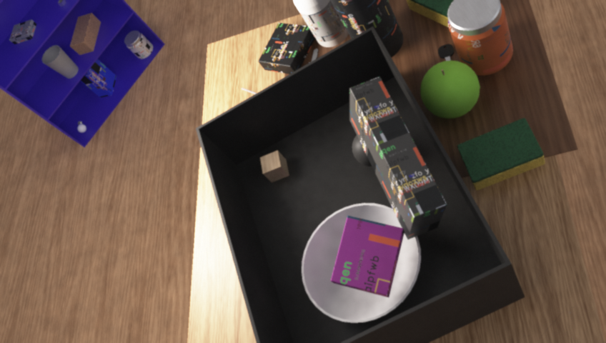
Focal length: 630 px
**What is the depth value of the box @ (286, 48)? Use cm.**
107.9 centimeters

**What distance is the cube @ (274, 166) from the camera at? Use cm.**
96.5 centimeters

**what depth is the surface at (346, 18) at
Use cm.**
93.9 centimeters

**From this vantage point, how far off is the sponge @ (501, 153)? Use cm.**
82.9 centimeters

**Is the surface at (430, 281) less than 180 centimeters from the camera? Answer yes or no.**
yes

